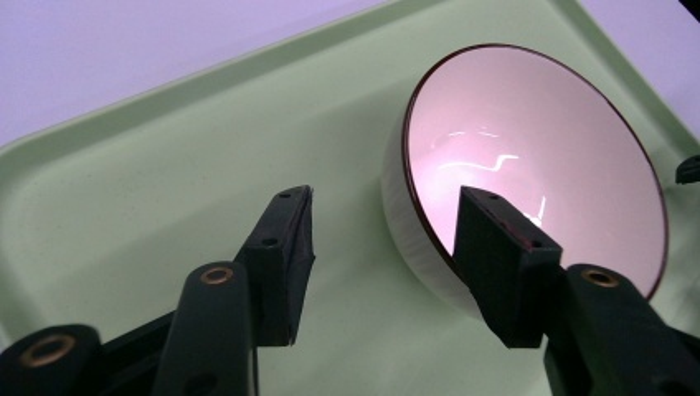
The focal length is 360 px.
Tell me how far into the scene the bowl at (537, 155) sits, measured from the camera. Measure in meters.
Approx. 0.181m

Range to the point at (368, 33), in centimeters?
Approx. 21.8cm

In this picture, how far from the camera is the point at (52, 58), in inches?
Approx. 6.2in

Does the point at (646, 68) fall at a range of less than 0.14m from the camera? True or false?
False

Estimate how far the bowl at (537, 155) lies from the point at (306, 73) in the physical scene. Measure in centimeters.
Approx. 12.9cm

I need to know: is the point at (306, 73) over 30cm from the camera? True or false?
False

